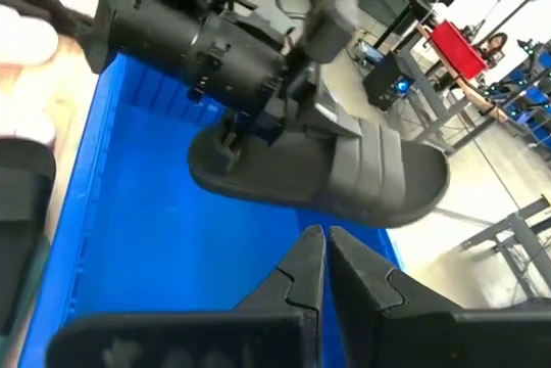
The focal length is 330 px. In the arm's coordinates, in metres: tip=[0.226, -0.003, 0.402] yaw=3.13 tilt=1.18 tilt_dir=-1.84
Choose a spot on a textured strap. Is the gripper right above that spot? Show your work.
Textured strap: pixel (13, 190)
Going straight down, the gripper lands: below the image
Error right in the image ~ -0.183 m
Error up in the image ~ 0.178 m
Image right, in the arm's axes = (cos(yaw), sin(yaw)) = (cos(3.13), sin(3.13)) = (-1.000, 0.012)
Image up, in the arm's axes = (-sin(yaw), cos(yaw)) = (-0.012, -1.000)
Move = error right * image right + error up * image up = -0.183 * (-1.000, 0.012) + 0.178 * (-0.012, -1.000) = (0.181, -0.180) m
Goal = tip + move = (0.226, -0.003) + (0.181, -0.180) = (0.407, -0.183) m
Distance to move = sqrt(0.181**2 + (-0.180)**2) = 0.255 m
Lined up (within 0.02 m)? 0.255 >= 0.02, so no
